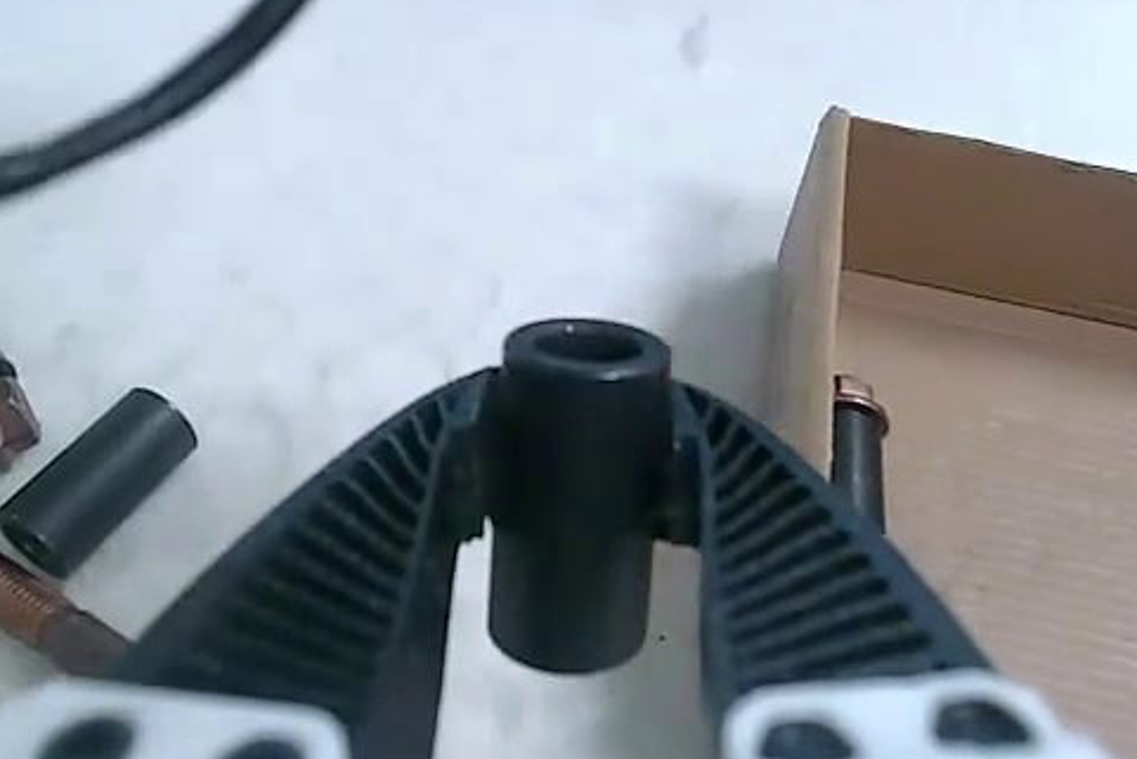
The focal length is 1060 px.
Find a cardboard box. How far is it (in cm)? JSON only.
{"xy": [1069, 445], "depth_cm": 24.0}
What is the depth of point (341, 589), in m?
0.09
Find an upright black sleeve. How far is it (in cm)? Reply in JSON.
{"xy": [580, 492], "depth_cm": 11.8}
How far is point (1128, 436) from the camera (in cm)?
24.4
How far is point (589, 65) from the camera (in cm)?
31.2
